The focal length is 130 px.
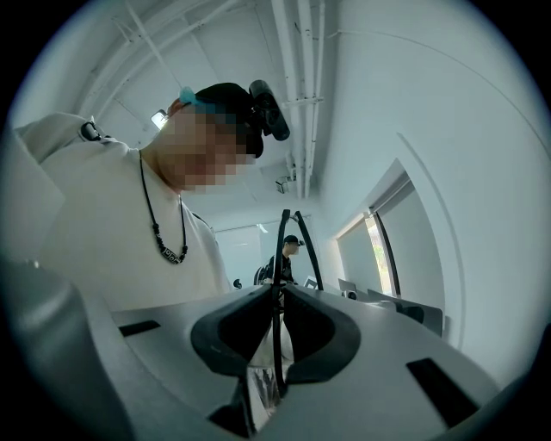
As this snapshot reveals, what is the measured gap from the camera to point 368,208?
1.163m

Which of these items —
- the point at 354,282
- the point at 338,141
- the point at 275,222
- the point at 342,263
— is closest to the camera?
the point at 338,141

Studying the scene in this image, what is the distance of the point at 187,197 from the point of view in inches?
136.02

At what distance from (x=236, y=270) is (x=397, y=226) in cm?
281.0

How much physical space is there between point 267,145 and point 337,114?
4.973 ft

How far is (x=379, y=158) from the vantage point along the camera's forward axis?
725 mm

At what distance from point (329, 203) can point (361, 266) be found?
3.712 ft

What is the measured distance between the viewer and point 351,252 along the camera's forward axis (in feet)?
5.709

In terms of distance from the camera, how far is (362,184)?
1.036m

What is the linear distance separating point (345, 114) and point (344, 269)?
2223mm

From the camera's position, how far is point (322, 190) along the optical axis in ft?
8.088

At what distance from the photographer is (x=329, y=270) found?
2196 millimetres

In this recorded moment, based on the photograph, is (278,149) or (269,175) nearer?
(278,149)

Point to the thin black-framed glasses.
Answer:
(281, 245)

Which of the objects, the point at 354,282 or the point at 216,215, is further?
the point at 216,215

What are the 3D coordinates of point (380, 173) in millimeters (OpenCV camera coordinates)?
(719, -325, 740)

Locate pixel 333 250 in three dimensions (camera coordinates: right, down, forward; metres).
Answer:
(1.050, 0.571, 2.307)

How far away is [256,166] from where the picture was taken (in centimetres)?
293.8
